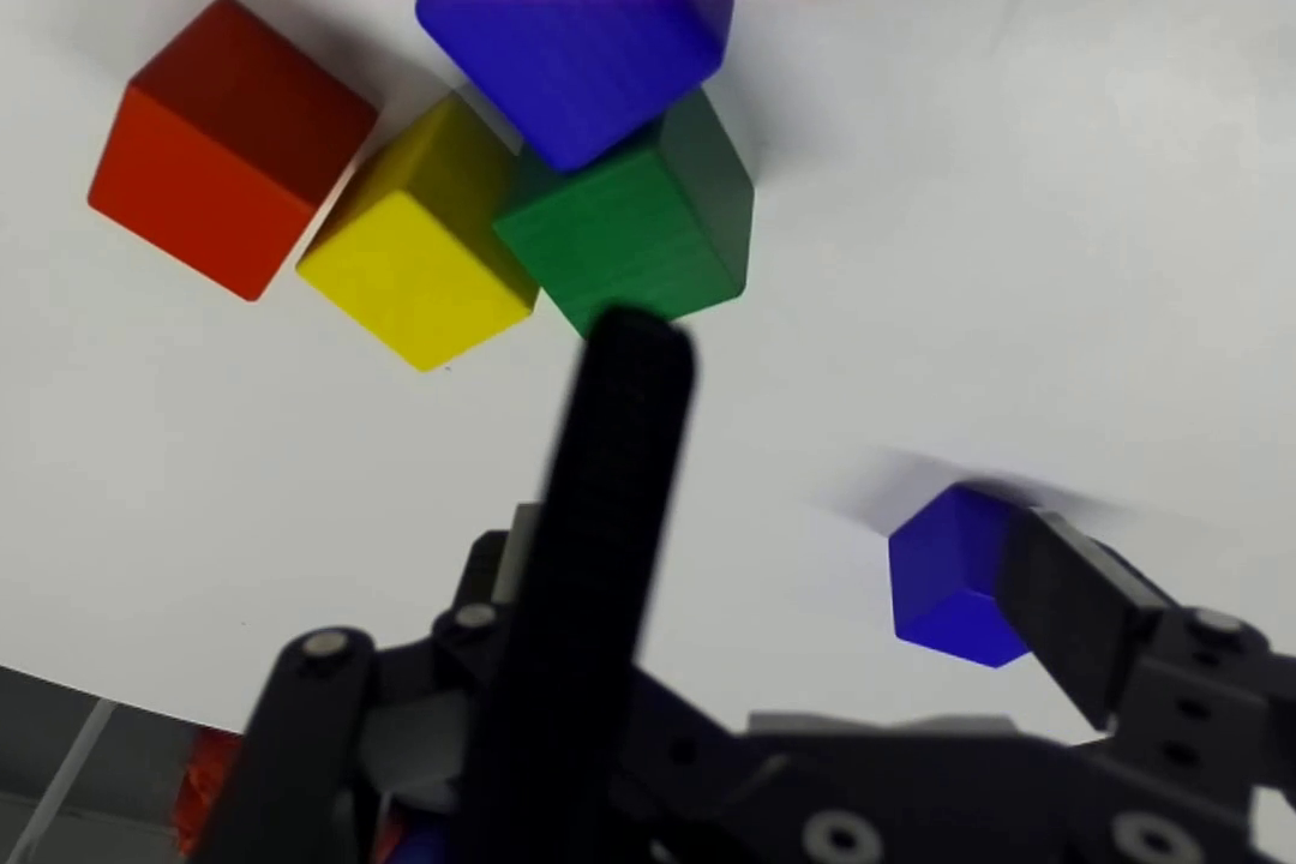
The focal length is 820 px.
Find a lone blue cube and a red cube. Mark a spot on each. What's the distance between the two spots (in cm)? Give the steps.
Lone blue cube: pixel (955, 582), depth ≈ 31.8 cm
Red cube: pixel (231, 151), depth ≈ 20.7 cm
Offset across the image ≈ 26.3 cm
Depth offset = 31.8 - 20.7 = 11.1 cm
Distance = sqrt(offset across the image^2 + depth offset^2) = sqrt(26.3^2 + 11.1^2) = 28.5 cm
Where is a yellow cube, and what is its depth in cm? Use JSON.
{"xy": [423, 259], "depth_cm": 22.4}
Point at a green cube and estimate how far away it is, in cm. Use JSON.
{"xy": [639, 228], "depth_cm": 20.4}
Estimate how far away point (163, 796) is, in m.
4.88
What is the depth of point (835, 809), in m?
0.07
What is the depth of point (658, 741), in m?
0.09
